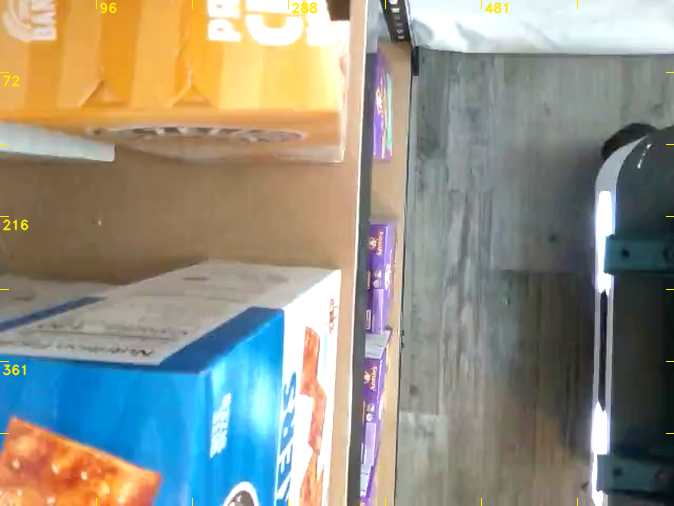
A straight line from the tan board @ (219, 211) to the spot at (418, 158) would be 737 mm long.
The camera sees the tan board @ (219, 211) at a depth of 350 mm.
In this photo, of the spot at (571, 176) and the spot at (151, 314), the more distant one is the spot at (571, 176).
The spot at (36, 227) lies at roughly 369 mm from the camera.
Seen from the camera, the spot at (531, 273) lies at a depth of 1030 mm.
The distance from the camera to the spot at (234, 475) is 168 mm.
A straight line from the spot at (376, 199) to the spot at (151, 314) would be 818 mm long.
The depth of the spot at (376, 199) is 995 mm.
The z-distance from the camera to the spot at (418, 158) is 1046 mm.
